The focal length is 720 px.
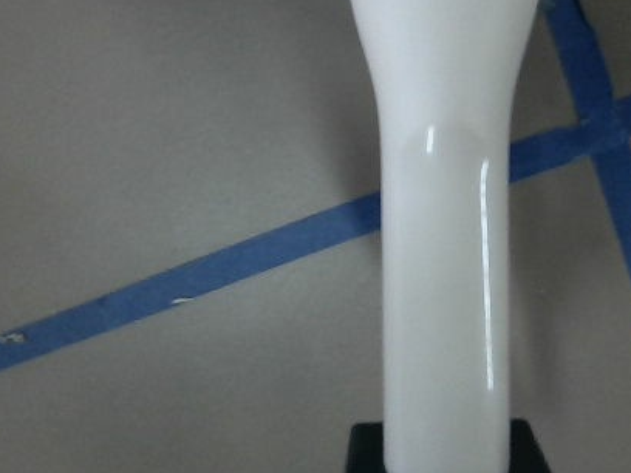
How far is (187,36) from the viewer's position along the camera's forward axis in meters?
0.176

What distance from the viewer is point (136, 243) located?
0.644 feet

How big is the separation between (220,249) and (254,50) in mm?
53

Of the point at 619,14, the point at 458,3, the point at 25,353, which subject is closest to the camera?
the point at 458,3

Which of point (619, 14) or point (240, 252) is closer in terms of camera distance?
point (619, 14)

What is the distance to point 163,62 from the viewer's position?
17.9 cm

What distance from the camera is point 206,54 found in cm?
17.7

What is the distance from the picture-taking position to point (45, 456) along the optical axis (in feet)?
0.733

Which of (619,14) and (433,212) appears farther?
(619,14)

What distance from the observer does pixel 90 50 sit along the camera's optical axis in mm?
180

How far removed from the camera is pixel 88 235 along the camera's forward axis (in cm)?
19.7

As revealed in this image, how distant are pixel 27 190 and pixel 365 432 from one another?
0.109m

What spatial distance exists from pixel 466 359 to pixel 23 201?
128 mm

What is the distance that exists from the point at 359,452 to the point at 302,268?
6.1cm

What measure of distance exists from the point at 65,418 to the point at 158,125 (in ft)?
0.305

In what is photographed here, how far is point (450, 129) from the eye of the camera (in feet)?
0.407

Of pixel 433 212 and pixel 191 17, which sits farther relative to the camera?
pixel 191 17

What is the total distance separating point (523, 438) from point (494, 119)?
66 mm

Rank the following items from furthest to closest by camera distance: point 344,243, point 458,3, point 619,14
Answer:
1. point 344,243
2. point 619,14
3. point 458,3

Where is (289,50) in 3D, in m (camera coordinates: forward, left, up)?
(0.174, 0.006, 0.045)

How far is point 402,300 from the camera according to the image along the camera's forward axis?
5.11 inches

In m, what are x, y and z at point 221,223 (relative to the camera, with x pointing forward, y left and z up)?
(0.191, 0.024, 0.004)

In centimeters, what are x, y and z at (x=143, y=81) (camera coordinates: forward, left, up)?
(18.1, 4.2, 3.9)
